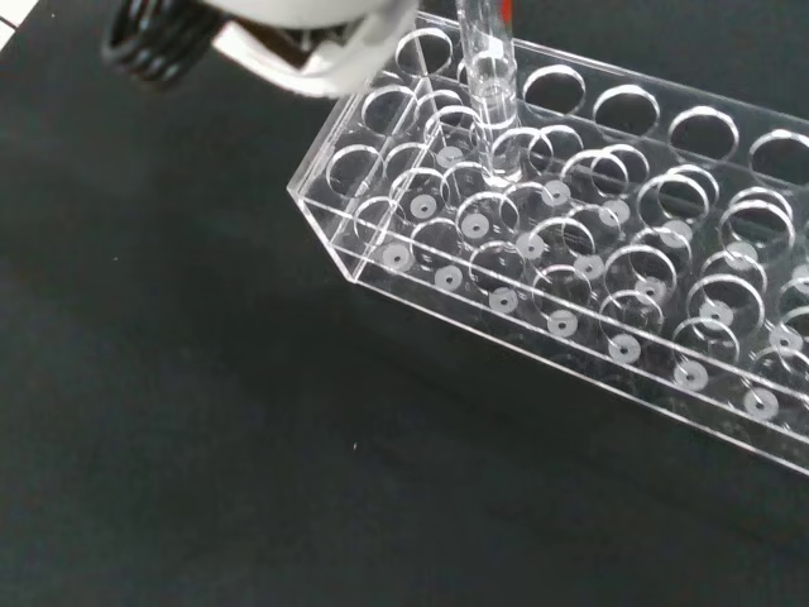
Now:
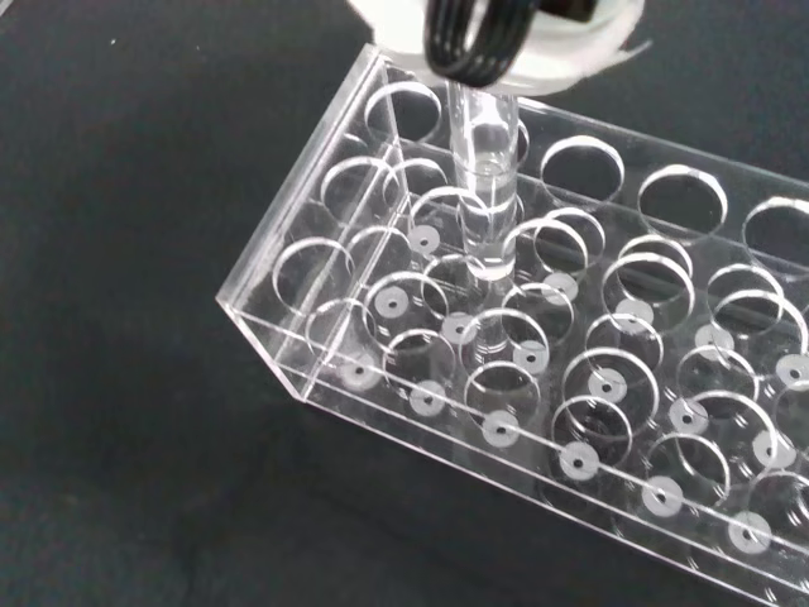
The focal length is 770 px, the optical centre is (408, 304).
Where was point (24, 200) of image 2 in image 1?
[142, 132]
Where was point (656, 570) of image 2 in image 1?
[618, 402]
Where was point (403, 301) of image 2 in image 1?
[433, 206]
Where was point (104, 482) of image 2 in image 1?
[208, 339]
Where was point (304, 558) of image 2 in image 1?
[354, 392]
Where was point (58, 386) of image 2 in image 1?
[173, 271]
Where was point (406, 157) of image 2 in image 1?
[434, 89]
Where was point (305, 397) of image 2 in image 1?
[356, 278]
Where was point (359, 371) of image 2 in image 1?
[397, 259]
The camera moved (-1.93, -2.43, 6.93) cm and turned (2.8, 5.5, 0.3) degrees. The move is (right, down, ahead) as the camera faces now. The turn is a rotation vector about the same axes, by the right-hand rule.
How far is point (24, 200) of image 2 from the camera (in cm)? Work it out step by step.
Match in image 1: (142, 132)
Lens distortion: small
Corrected for the turn = (142, 132) rotated by (-2.8, -5.5, -0.3) degrees = (58, 167)
Parallax in x = 58 - 24 = 34 px
Pixels from centre = 58 - 408 = -350 px
Depth = (focal length * move right - pixels from centre * move ahead) / parallax = (770 * (-1.93) - (-350) * 6.93) / 34 = (-1486.1 - (-2425.5)) / 34 = 939.4 / 34 = 27.6 cm
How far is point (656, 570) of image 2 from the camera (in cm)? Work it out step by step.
Match in image 1: (618, 402)
Lens distortion: small
Corrected for the turn = (618, 402) rotated by (-2.8, -5.5, -0.3) degrees = (542, 437)
Parallax in y = 437 - 570 = -133 px
Pixels from centre = 437 - 304 = 133 px
Depth = (focal length * move down - pixels from centre * move ahead) / parallax = (770 * (-2.43) - 133 * 6.93) / (-133) = (-1871.1 - 921.69) / (-133) = -2792.79 / (-133) = 21.0 cm
